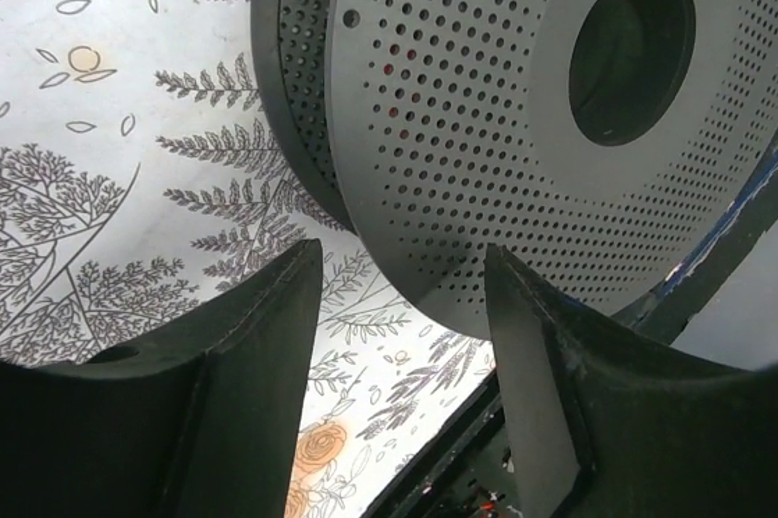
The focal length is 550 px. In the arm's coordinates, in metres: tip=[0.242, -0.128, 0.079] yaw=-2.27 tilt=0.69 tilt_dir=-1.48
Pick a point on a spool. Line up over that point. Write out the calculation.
Spool: pixel (475, 88)
Spot straight below the gripper: (403, 256)
Error right in the image ≈ 0.020 m
Error up in the image ≈ 0.044 m
Image right, in the arm's axes = (cos(yaw), sin(yaw)) = (cos(-2.27), sin(-2.27)) = (-0.644, -0.765)
Image up, in the arm's axes = (-sin(yaw), cos(yaw)) = (0.765, -0.644)
Move = error right × image right + error up × image up = 0.020 × (-0.644, -0.765) + 0.044 × (0.765, -0.644) = (0.021, -0.044) m
Target = tip + move = (0.242, -0.128) + (0.021, -0.044) = (0.263, -0.172) m
Length of the move = √(0.021² + (-0.044)²) = 0.049 m
Lined up before moving (within 0.02 m)? 0.049 ≥ 0.02, so no
